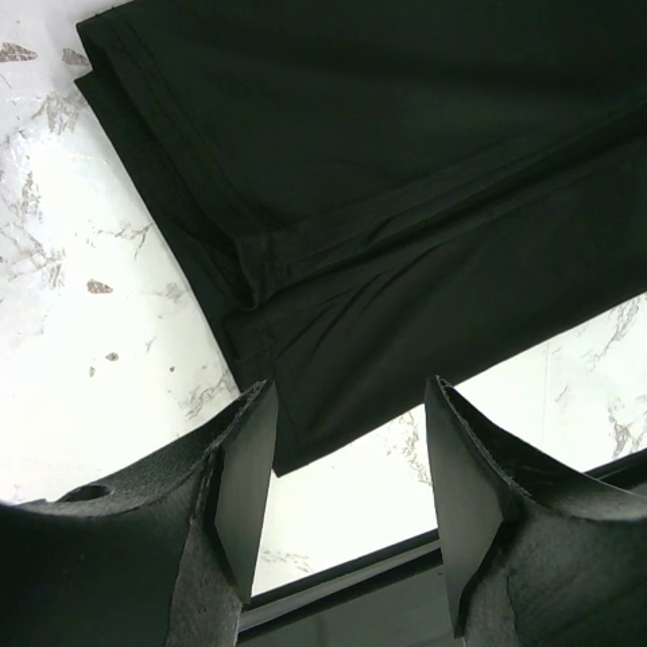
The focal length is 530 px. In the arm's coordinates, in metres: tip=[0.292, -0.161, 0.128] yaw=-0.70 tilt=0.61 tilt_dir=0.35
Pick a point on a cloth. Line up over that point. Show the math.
Cloth: pixel (395, 192)
Where the gripper would land: (272, 286)
Offset right in the image ≈ 0.062 m
Offset up in the image ≈ 0.040 m
Image right, in the arm's axes = (cos(yaw), sin(yaw)) = (cos(-0.70), sin(-0.70)) = (0.765, -0.644)
Image up, in the arm's axes = (-sin(yaw), cos(yaw)) = (0.644, 0.765)
Move = offset right · image right + offset up · image up = 0.062 · (0.765, -0.644) + 0.040 · (0.644, 0.765) = (0.073, -0.009) m
Target = tip + move = (0.292, -0.161) + (0.073, -0.009) = (0.365, -0.170) m
Distance to move = √(0.073² + (-0.009)²) = 0.074 m
Lined up to begin with (within 0.02 m)? 0.074 ≥ 0.02, so no
